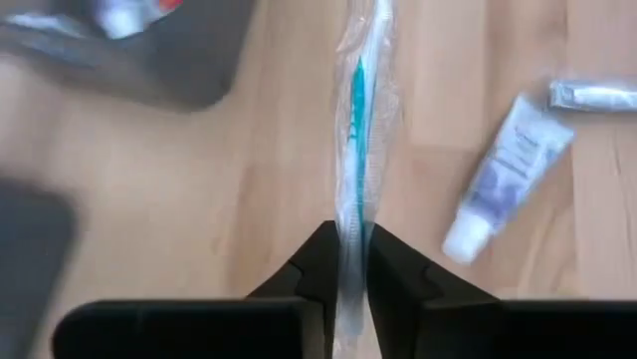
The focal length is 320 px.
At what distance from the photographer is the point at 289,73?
18.2cm

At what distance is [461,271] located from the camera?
0.167 meters

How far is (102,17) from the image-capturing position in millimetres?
175

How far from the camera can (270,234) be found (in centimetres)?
16.9

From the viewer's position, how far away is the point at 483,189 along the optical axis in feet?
0.508

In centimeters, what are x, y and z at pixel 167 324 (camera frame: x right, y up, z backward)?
(-1.7, -1.5, -3.5)

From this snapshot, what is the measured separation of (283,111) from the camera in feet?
0.588

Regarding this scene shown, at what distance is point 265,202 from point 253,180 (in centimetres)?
1.4

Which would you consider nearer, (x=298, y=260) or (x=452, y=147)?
(x=298, y=260)

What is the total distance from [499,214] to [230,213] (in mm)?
134

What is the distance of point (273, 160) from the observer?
0.175 metres

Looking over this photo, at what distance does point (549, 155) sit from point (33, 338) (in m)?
0.280

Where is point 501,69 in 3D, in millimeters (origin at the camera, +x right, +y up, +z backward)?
(104, 65, -184)

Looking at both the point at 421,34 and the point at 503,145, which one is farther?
the point at 421,34

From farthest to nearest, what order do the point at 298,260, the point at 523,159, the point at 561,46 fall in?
the point at 561,46 → the point at 523,159 → the point at 298,260

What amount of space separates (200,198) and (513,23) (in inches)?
8.10

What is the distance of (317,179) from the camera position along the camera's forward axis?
0.174m
